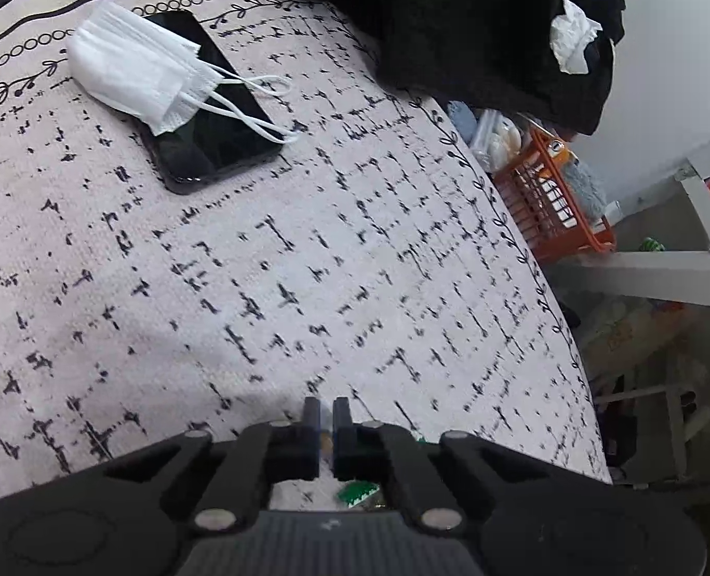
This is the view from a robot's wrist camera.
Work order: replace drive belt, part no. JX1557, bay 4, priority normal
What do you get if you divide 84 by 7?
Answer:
12
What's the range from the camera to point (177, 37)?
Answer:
It's 17.7cm away.
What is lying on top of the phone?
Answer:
A white face mask is lying partly on top of the phone.
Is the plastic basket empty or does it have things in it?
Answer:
The basket has various things in it.
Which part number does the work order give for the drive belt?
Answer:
JX1557
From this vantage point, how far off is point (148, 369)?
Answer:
Maybe 15.2cm.
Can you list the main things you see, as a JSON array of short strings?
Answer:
["black phone", "white face mask", "white cloth with black pattern", "black fabric", "crumpled white tissue", "orange-red plastic basket", "black gripper"]
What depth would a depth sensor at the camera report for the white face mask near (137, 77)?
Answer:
That's 15.7cm.
